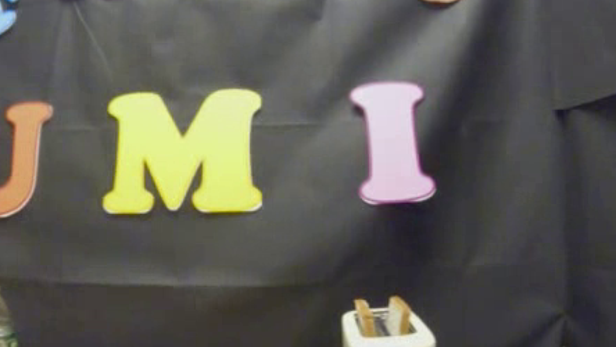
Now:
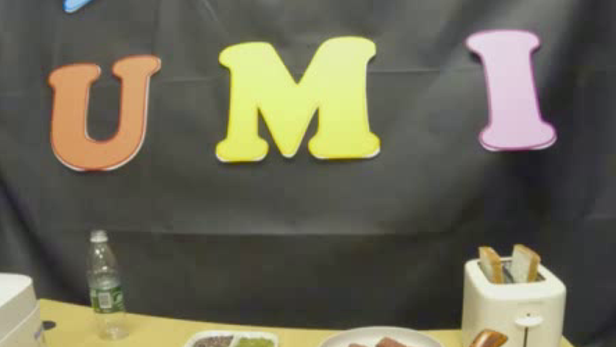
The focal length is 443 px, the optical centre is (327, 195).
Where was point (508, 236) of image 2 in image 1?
[386, 287]
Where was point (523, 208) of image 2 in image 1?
[403, 259]
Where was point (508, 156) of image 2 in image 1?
[388, 208]
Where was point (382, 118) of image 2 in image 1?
[264, 172]
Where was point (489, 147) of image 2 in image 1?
[368, 201]
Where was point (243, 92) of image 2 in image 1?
[130, 143]
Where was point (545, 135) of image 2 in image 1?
[424, 187]
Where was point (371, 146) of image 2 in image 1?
[253, 200]
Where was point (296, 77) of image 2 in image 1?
[182, 129]
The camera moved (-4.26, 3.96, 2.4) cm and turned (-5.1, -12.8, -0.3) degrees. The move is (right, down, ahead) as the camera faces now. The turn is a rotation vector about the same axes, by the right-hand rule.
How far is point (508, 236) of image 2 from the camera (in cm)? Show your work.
Same point in image 1: (386, 287)
Lens distortion: too large to triangulate
Estimated depth ≈ 86.8 cm
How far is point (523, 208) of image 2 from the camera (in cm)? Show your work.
Same point in image 1: (403, 259)
Lens distortion: too large to triangulate
Estimated depth ≈ 86.1 cm
